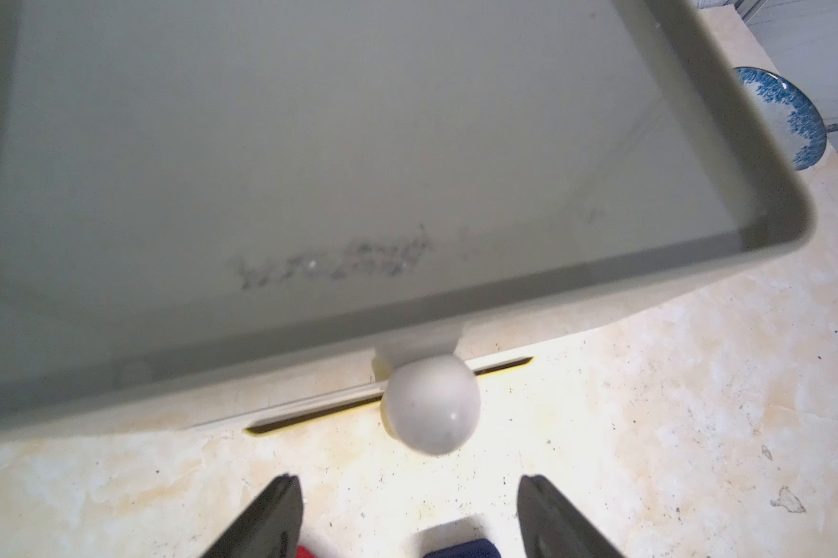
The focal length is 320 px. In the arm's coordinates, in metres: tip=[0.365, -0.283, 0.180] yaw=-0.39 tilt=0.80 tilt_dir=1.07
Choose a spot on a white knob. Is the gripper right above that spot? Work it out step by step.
White knob: pixel (432, 398)
Where the gripper would land: (378, 444)
Error right in the picture ≈ 0.006 m
Error up in the picture ≈ 0.022 m
Picture right, in the arm's axes = (cos(yaw), sin(yaw)) = (cos(-0.39), sin(-0.39)) = (0.925, -0.380)
Picture up, in the arm's axes = (-sin(yaw), cos(yaw)) = (0.380, 0.925)
Move = error right * picture right + error up * picture up = 0.006 * (0.925, -0.380) + 0.022 * (0.380, 0.925) = (0.014, 0.018) m
Target = tip + move = (0.365, -0.283) + (0.014, 0.018) = (0.379, -0.265) m
Length of the move = sqrt(0.014^2 + 0.018^2) = 0.023 m
Lined up (within 0.02 m)? 0.023 >= 0.02, so no
